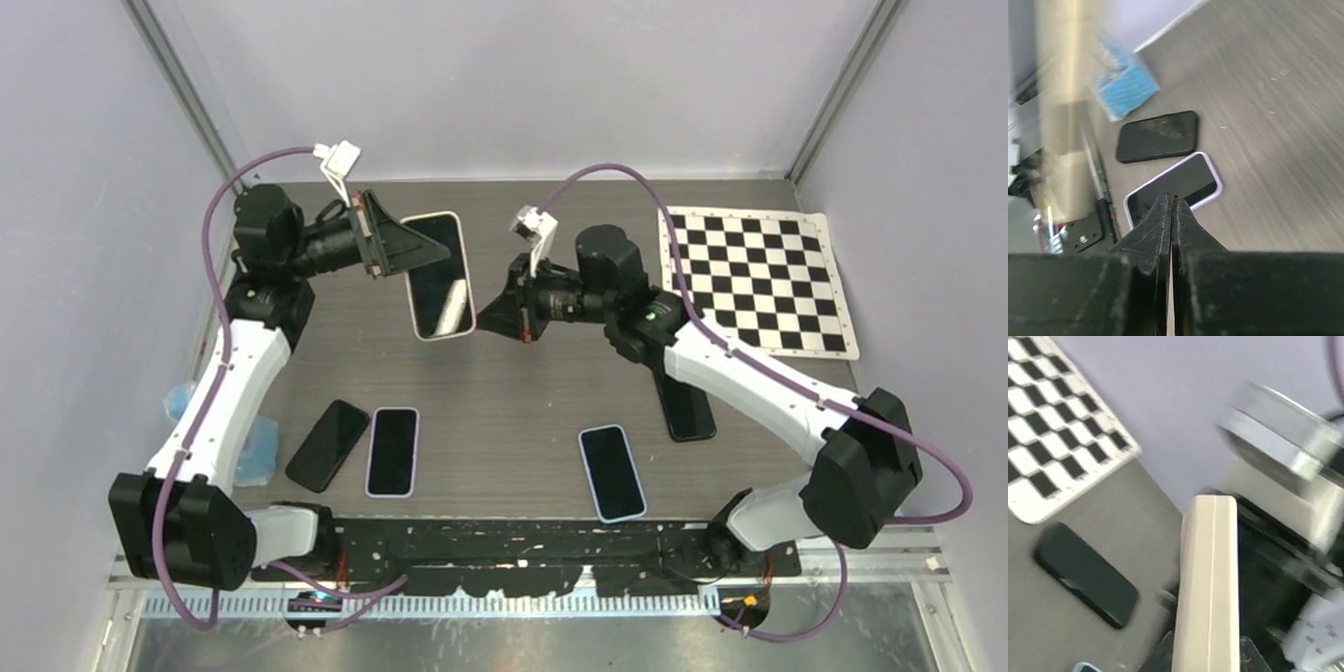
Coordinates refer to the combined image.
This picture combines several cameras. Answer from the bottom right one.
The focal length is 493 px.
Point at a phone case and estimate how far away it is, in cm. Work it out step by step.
Pixel: (1085, 575)
Opposite edges: (1043, 537), (1133, 613)
Size in the image = √((1133 - 1043)² + (613 - 537)²) = 118 px
Real size ≈ 15.1 cm
Depth = focal length · real size / size in the image = 493 · 15.1 / 118 = 63.1 cm
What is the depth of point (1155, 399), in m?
0.830
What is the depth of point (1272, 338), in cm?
73.7
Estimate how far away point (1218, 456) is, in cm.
85.8
